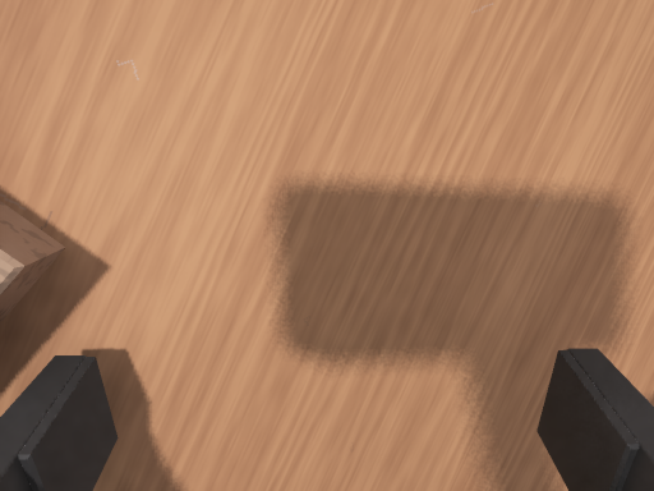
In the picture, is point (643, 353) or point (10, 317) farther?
point (643, 353)

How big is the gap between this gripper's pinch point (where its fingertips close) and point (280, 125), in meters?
0.053

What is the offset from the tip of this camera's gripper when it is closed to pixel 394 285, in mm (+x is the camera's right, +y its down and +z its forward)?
(15, -19, 15)

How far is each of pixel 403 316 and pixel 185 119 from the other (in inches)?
2.42

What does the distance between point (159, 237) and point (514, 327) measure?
0.273 ft

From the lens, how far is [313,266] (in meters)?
0.098

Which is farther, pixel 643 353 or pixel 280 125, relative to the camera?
pixel 643 353

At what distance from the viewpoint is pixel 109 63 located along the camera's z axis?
0.084m

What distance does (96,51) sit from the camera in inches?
3.29

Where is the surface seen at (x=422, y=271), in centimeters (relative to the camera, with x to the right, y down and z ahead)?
(2.1, 0.6, 10.4)

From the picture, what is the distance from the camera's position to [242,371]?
0.098 metres

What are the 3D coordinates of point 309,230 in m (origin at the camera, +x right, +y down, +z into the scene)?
(-0.004, -0.003, 0.097)

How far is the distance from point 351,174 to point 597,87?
0.202ft

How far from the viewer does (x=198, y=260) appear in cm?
9.3

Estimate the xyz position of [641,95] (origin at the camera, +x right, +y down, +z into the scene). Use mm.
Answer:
(75, -36, 110)

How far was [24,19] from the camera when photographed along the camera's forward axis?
80mm

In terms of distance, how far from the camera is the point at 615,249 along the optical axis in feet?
0.376

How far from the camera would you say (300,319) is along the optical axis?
99 mm

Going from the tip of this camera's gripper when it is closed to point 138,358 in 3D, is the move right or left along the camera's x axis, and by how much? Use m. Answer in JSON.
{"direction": "left", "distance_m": 0.038}

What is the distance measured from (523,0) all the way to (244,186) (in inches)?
2.83

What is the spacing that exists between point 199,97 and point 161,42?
1.2 centimetres

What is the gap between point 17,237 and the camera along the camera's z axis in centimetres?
7.5
